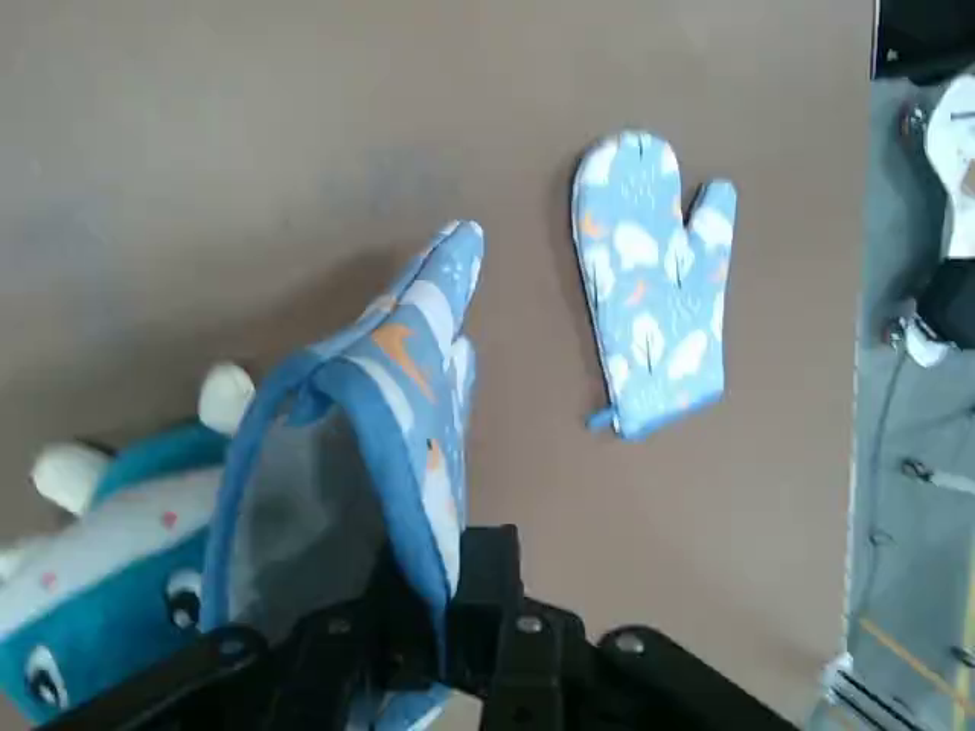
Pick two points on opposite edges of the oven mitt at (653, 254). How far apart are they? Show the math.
Actual size ≈ 25.7 cm
Endpoints: (653, 136), (653, 430)
Size in pixels = 430 - 136 = 294 px
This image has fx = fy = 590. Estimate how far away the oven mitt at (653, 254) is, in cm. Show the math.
Depth = focal length * actual size / size in pixels = 590 * 25.7 / 294 = 51.6 cm
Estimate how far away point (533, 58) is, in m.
0.429
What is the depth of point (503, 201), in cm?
44.8
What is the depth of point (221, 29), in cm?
34.3
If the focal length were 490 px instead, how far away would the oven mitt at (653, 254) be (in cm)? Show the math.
Depth = focal length * actual size / size in pixels = 490 * 25.7 / 294 = 42.8 cm
